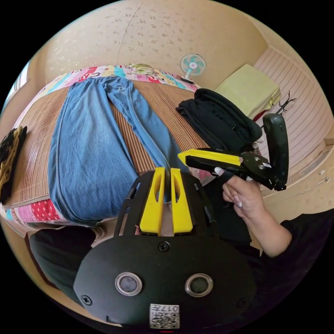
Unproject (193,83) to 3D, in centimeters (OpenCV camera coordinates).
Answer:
(37.1, -127.8, 108.5)

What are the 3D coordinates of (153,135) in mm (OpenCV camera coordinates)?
(-47, -110, 300)

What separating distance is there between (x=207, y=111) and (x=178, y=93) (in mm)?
423

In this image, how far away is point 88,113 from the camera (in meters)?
0.254

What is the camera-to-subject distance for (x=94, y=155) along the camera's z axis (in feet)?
0.680

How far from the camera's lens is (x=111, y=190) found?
0.652 feet

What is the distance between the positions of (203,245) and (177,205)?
38 mm

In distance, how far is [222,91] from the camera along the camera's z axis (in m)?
1.430

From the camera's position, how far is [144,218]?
0.219ft

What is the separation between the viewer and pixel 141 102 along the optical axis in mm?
377

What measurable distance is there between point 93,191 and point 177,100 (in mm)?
630

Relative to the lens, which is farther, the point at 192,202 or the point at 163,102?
the point at 163,102

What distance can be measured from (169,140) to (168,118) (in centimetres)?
13.8

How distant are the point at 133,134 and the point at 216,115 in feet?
1.066

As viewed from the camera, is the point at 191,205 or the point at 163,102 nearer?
the point at 191,205

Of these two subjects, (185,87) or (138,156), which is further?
(185,87)

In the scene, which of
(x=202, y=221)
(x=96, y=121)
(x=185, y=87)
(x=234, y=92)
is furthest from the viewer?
(x=234, y=92)

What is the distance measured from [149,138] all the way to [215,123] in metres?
0.254

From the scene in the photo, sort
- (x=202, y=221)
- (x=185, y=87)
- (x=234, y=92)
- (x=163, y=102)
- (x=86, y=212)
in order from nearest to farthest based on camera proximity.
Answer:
(x=202, y=221)
(x=86, y=212)
(x=163, y=102)
(x=185, y=87)
(x=234, y=92)

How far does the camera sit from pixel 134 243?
0.152 ft

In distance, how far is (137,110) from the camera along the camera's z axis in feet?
1.133

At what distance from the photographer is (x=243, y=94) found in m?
1.140

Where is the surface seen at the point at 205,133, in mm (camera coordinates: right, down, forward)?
(144, -143, 354)
